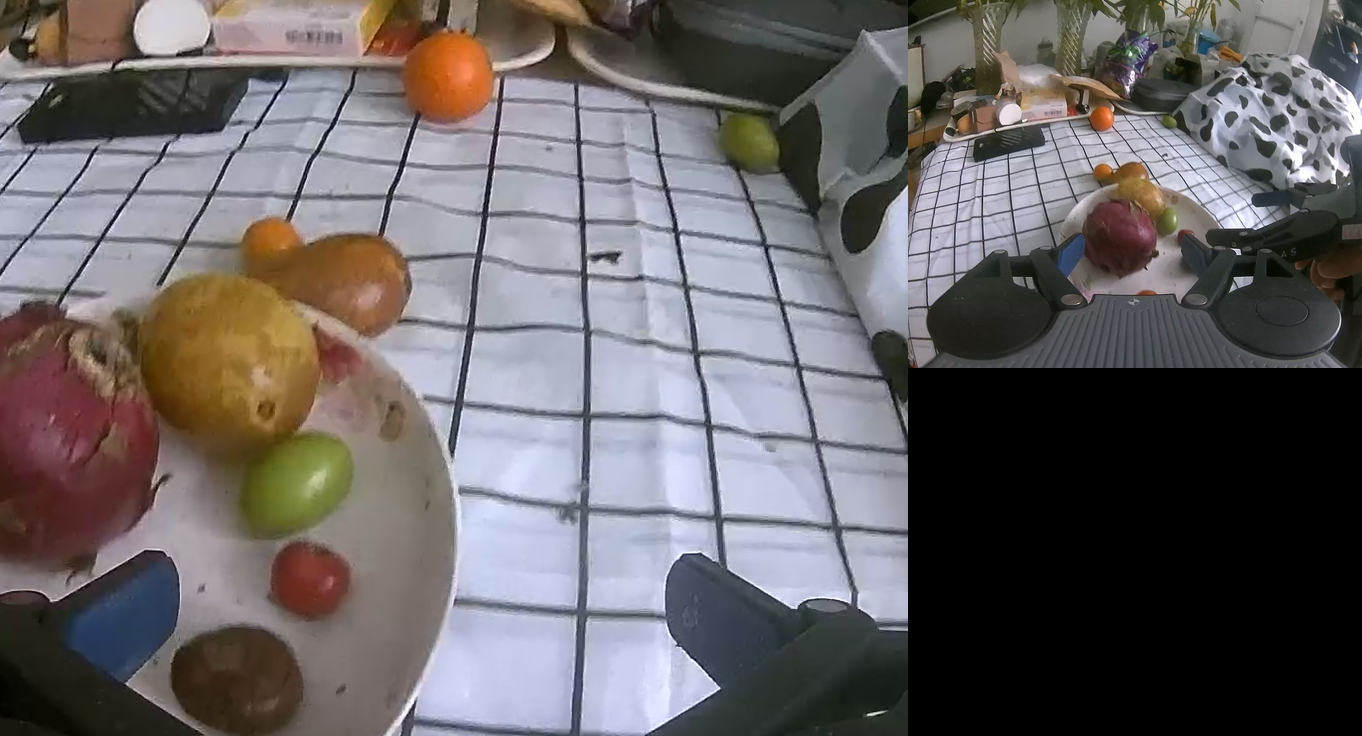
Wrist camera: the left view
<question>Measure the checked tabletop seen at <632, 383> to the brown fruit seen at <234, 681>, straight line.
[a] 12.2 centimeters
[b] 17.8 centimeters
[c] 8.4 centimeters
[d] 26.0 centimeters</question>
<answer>b</answer>
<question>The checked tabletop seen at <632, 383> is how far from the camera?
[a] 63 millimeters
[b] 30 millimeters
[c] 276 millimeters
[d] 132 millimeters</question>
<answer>c</answer>
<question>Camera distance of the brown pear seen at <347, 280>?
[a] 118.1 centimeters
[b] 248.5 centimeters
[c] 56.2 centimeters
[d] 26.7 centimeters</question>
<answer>d</answer>
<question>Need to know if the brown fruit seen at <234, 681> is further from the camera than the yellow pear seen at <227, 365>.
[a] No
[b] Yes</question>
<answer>a</answer>
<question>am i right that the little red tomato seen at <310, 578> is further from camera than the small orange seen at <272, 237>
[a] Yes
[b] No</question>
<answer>b</answer>
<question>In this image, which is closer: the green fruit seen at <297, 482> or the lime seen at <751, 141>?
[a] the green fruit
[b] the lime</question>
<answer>a</answer>
